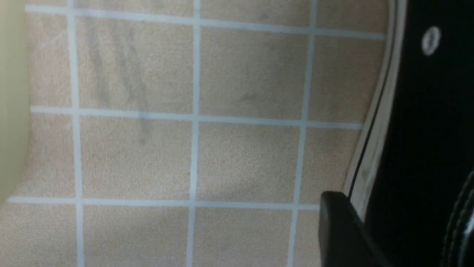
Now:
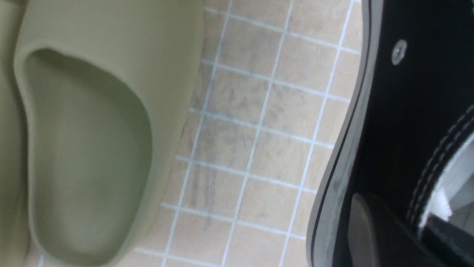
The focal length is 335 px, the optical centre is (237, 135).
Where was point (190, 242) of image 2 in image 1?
[119, 173]
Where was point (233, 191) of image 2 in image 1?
[180, 57]
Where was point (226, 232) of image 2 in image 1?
[184, 141]
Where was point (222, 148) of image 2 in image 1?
out of view
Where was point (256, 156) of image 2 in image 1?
out of view
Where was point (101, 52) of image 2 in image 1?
out of view
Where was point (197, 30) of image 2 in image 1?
out of view
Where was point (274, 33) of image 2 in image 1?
out of view
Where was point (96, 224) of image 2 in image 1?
out of view
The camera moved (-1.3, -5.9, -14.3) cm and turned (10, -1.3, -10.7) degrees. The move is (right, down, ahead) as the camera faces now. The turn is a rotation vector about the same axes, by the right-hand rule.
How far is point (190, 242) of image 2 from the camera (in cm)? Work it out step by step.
Match in image 1: (119, 173)
Lens distortion: small
Without the rotation = (119, 173) rotated by (-10, 1.3, 10.7) degrees = (113, 210)
Disparity in x = 113 − 190 = -77 px
Pixels from centre = 113 − 237 = -124 px
Depth = (focal length × move right − pixels from centre × move ahead) / disparity = (335 × (-1.3) − (-124) × (-14.3)) / (-77) = (-435.5 − 1773.2) / (-77) = -2208.7 / (-77) = 28.7 cm
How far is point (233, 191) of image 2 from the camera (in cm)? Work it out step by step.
Match in image 1: (180, 57)
Lens distortion: small
Without the rotation = (180, 57) rotated by (-10, 1.3, 10.7) degrees = (199, 108)
Disparity in y = 108 − 191 = -83 px
Pixels from centre = 108 − 135 = -27 px
Depth = (focal length × move down − pixels from centre × move ahead) / disparity = (335 × (-5.9) − (-27) × (-14.3)) / (-83) = (-1976.5 − 386.1) / (-83) = -2362.6 / (-83) = 28.5 cm
